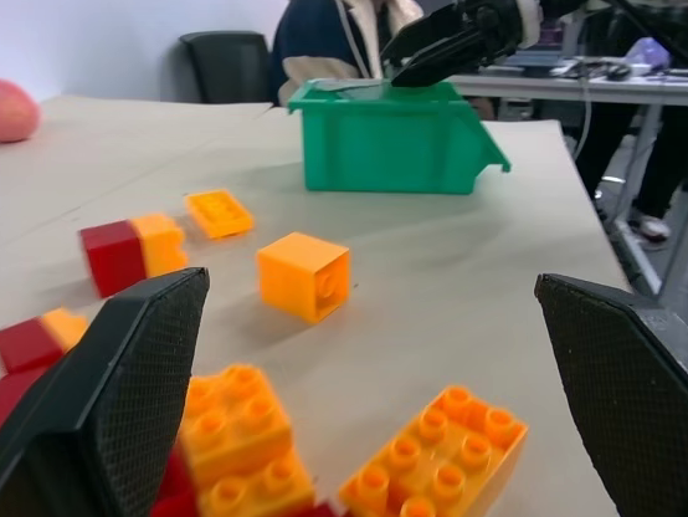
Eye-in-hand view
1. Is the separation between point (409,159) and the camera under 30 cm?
No.
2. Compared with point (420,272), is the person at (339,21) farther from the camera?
Yes.
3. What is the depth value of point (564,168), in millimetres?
507
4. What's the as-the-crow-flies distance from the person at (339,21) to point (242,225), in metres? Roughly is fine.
0.76
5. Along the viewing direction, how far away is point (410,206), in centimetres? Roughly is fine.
41
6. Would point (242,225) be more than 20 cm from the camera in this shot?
Yes.
